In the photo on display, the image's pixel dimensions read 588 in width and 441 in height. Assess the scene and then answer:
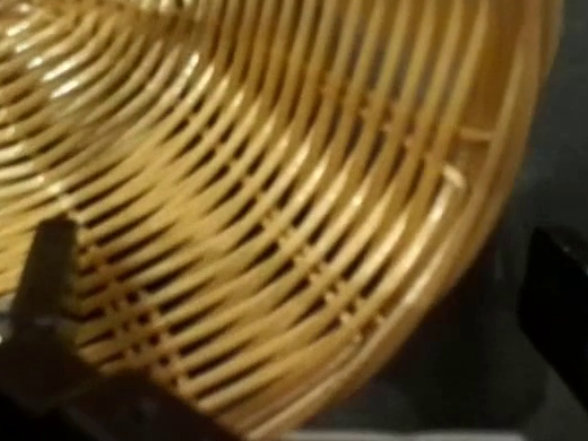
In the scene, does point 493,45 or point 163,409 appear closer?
point 163,409

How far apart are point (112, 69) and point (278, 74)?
0.036m

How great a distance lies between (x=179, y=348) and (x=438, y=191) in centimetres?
5.2

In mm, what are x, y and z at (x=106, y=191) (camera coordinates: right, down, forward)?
(-38, -6, 167)

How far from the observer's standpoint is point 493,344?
0.200 metres

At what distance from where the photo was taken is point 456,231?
0.458 feet

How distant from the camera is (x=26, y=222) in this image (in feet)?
0.554

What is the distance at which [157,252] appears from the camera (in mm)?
159

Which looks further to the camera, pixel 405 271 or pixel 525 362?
pixel 525 362

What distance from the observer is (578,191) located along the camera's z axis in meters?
0.192

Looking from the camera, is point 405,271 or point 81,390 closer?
point 81,390

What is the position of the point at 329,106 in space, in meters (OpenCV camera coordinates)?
(0.006, -0.021, 0.155)

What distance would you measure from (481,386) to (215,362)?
0.079 m

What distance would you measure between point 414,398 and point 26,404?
0.398 feet

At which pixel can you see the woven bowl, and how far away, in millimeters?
(107, 103), 169 millimeters

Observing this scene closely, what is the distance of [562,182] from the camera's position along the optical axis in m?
0.191

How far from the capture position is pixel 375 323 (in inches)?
5.59

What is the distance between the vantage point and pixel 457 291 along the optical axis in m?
0.195
